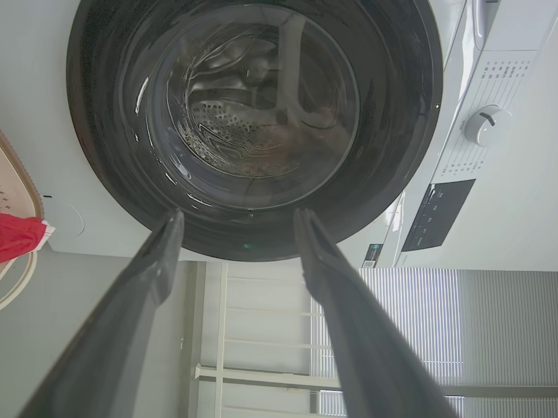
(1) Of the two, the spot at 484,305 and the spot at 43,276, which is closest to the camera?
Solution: The spot at 43,276 is closest.
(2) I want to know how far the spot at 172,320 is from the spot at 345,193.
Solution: ~1.420 m
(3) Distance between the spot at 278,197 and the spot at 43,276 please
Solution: Approximately 0.578 m.
